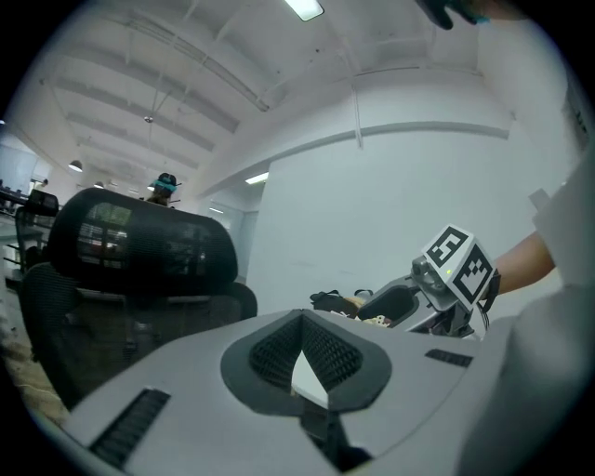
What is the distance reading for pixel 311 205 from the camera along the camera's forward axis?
107.1 cm

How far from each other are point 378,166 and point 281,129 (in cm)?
133.0

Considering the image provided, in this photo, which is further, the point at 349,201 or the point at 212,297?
the point at 349,201

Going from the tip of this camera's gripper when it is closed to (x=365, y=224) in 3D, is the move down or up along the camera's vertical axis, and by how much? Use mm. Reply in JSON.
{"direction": "up", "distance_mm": 143}

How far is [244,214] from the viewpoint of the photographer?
15.682 ft

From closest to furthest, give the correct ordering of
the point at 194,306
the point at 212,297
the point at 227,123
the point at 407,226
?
the point at 194,306
the point at 212,297
the point at 407,226
the point at 227,123

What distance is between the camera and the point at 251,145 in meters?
1.84

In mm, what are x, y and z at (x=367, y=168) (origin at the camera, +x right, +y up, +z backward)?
(468, 490, -865)

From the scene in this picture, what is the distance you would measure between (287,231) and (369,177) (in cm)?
74.1

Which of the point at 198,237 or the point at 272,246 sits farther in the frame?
the point at 272,246

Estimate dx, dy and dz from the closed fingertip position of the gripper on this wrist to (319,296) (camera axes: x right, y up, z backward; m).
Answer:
(0.105, -0.286, -0.686)

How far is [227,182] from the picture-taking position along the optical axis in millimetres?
2272

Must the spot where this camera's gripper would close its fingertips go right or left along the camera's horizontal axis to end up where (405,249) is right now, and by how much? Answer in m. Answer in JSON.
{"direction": "right", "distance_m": 0.572}

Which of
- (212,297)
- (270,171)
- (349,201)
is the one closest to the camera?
(212,297)

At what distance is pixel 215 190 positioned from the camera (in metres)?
2.69

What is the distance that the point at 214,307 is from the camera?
0.28m

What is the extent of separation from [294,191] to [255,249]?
67.4 centimetres

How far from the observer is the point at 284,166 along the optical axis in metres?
1.35

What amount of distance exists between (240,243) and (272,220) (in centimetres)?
383.6

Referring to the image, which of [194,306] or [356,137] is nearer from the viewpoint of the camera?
[194,306]

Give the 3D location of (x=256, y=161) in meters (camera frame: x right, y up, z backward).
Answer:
(-0.565, 0.997, -1.625)

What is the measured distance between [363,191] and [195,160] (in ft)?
16.94

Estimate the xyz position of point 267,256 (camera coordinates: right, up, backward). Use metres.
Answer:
(-0.298, -0.156, -1.248)

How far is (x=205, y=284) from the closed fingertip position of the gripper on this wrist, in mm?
260

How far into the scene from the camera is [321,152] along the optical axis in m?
1.12

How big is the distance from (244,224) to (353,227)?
4485mm

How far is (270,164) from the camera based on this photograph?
1.58 metres
